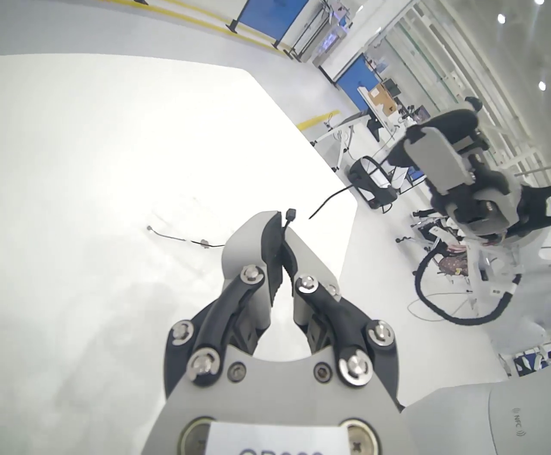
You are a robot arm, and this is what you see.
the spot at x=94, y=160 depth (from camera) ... 23.1cm
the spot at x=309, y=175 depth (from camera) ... 59.5cm
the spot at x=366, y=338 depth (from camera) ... 6.8cm
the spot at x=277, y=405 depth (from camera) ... 5.4cm
